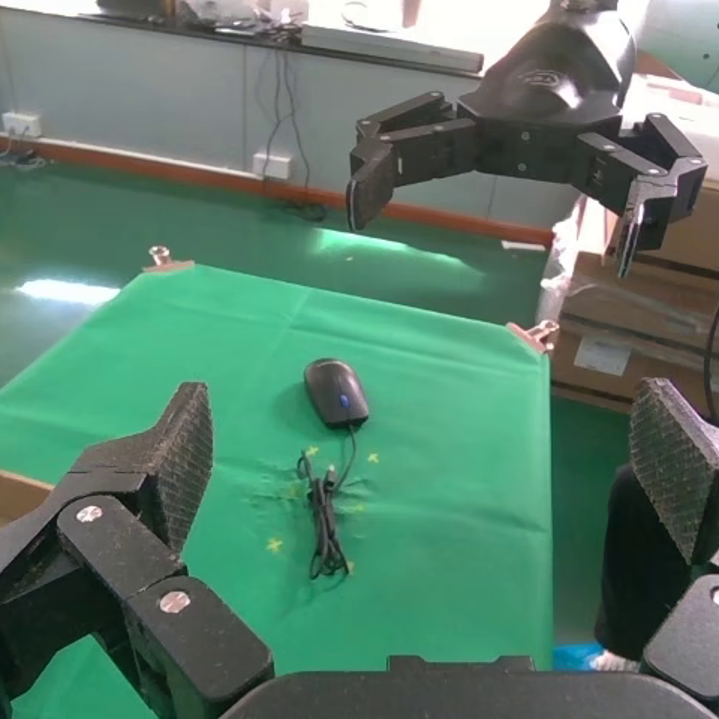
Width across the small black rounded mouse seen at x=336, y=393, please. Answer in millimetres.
The span of the small black rounded mouse seen at x=336, y=393 from edge to edge is 58 millimetres.
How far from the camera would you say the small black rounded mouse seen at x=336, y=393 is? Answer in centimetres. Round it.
Measured from the camera, the small black rounded mouse seen at x=336, y=393 is 72 centimetres away.
